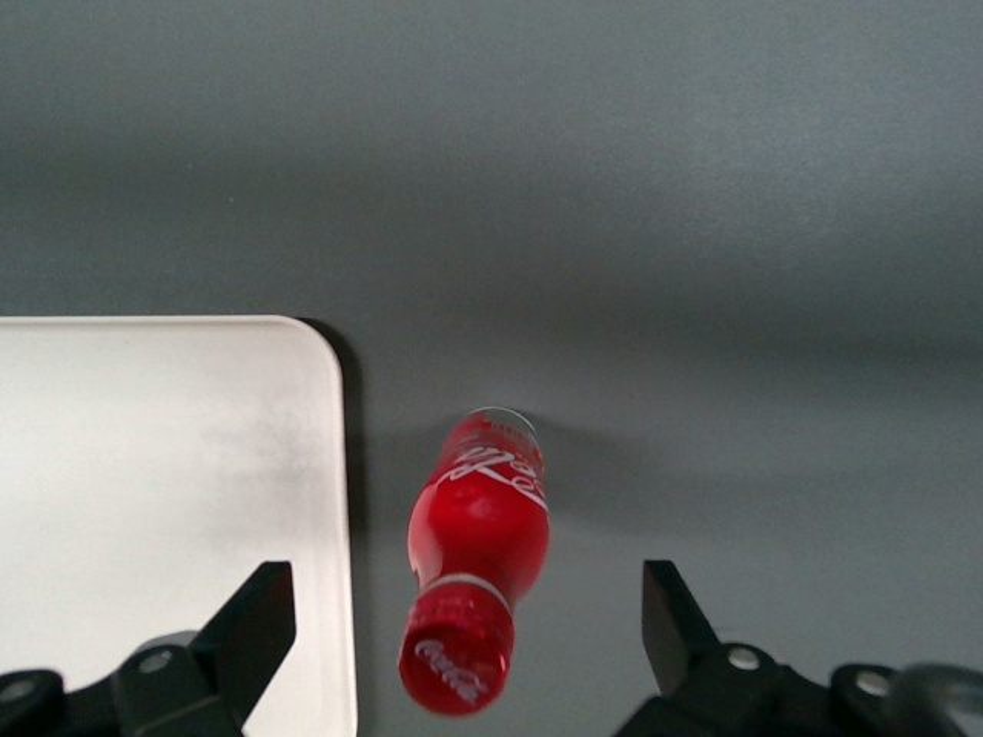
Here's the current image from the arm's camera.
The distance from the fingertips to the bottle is 20 mm.
